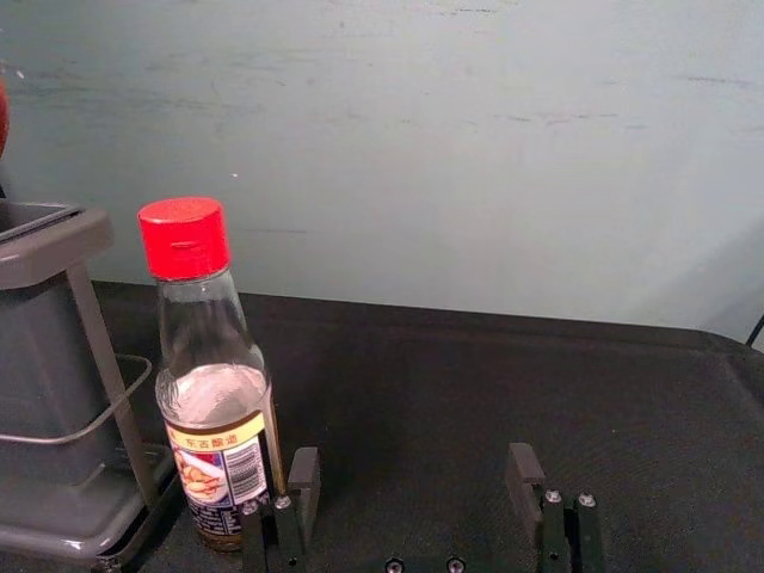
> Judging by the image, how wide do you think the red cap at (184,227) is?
about 0.029m
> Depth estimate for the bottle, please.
about 0.201m
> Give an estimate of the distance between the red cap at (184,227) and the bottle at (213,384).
about 0.072m
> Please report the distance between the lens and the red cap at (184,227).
about 0.167m
